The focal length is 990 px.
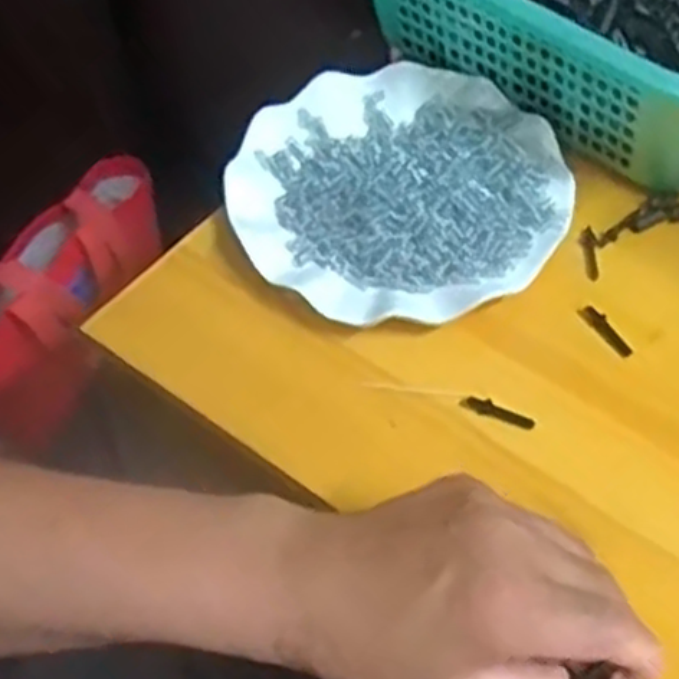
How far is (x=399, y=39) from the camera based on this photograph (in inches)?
24.46

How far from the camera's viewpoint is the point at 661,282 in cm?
53.3

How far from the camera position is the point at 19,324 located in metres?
0.905

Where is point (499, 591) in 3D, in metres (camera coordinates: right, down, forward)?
(0.052, 0.082, 0.315)

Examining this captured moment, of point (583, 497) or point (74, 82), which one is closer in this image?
point (583, 497)

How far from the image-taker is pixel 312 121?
0.592 metres

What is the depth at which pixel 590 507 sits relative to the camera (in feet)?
1.506

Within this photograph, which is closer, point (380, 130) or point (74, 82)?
point (380, 130)

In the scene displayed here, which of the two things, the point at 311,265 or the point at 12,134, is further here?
the point at 12,134

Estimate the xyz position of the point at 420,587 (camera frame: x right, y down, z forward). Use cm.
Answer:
(2.7, 8.3, 32.5)

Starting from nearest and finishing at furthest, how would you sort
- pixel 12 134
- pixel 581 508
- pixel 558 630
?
pixel 558 630, pixel 581 508, pixel 12 134

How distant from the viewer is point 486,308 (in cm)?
51.7

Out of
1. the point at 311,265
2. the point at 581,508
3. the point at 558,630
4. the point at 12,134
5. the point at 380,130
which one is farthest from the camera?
the point at 12,134

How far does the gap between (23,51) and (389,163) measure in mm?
488

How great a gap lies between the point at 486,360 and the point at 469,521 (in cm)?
17.7

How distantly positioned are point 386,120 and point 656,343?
0.211m

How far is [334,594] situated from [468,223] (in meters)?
0.252

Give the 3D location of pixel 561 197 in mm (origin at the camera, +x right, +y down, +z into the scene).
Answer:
(121, -76, 541)

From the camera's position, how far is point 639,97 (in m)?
0.513

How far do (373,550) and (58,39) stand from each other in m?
0.733

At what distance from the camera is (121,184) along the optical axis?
98.1cm

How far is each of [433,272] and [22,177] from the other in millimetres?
644

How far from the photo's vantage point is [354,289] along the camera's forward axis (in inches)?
20.57
